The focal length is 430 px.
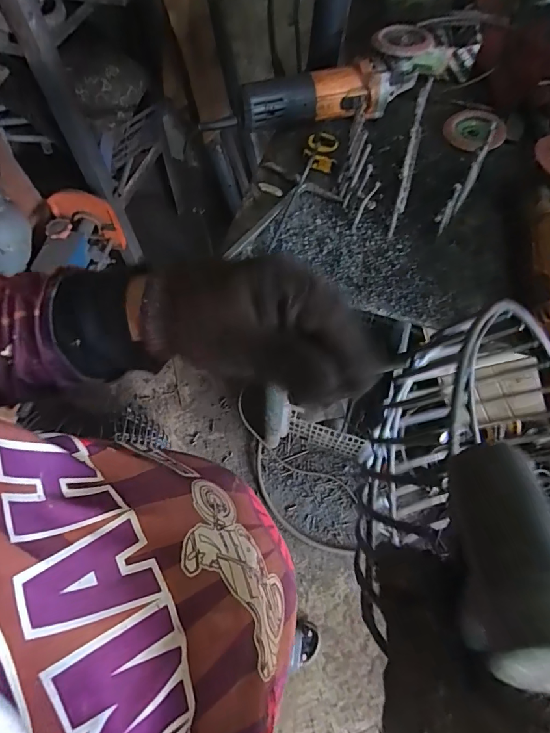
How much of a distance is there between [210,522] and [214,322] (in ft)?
0.458

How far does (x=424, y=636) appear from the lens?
0.171m

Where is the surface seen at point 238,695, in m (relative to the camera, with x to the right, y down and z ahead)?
(-0.022, 0.195, 0.252)

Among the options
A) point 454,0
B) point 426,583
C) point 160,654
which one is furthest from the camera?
point 454,0

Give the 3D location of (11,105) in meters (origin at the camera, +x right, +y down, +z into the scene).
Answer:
(-0.760, -0.753, 1.226)

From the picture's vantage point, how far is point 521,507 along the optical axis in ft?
0.469

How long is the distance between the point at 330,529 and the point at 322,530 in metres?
0.023

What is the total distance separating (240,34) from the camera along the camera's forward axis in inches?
44.37

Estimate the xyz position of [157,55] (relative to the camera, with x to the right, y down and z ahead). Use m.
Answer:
(-0.318, -0.842, 1.151)

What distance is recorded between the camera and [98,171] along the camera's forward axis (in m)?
1.232

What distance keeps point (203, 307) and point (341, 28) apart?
62.3cm

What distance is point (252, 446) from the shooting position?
1335mm

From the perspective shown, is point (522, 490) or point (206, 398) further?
point (206, 398)

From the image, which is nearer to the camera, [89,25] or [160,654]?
[160,654]

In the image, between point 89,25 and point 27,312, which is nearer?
point 27,312

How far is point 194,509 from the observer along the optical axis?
0.943ft

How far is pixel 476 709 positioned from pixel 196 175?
1.749m

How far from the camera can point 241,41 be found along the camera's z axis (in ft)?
3.751

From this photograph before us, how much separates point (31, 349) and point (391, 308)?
1.228 feet

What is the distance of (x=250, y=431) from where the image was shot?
4.437ft

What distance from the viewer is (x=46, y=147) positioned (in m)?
1.306

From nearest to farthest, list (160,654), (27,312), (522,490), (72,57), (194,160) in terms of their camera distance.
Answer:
1. (522,490)
2. (160,654)
3. (27,312)
4. (72,57)
5. (194,160)

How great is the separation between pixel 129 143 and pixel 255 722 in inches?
55.79
